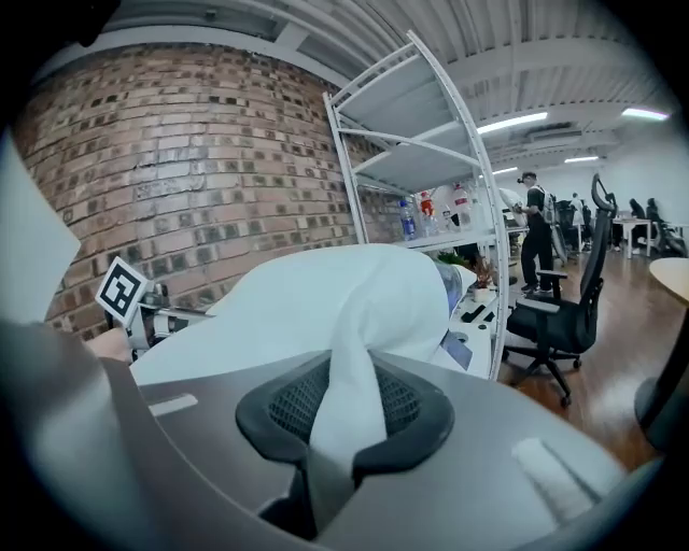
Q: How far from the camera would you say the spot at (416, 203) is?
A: About 1424 mm.
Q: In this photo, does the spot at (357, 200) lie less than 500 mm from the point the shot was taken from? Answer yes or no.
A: No.
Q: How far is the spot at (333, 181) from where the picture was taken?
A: About 783 mm.
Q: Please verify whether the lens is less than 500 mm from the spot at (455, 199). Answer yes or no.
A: No.
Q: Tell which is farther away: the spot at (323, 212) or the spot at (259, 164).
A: The spot at (323, 212).
